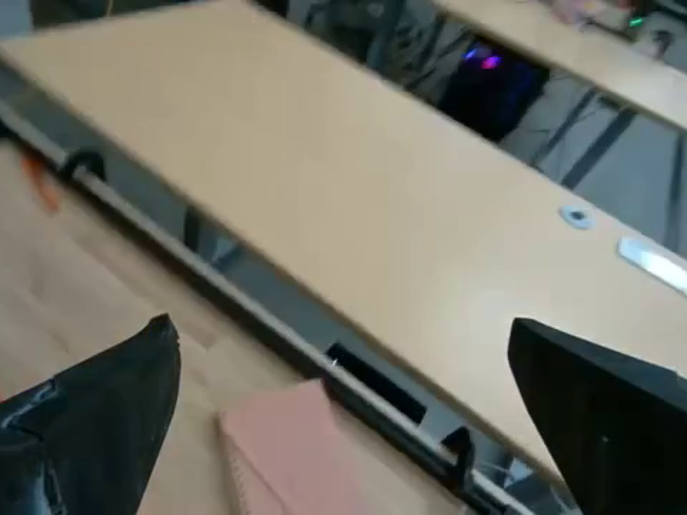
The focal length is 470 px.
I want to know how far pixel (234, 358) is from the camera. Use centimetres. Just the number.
56.2

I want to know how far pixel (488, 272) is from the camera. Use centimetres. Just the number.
86.8

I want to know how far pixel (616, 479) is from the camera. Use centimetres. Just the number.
7.9

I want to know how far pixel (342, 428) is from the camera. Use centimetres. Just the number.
54.8

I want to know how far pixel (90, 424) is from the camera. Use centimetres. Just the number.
6.5

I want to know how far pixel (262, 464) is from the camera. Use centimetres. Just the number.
48.1

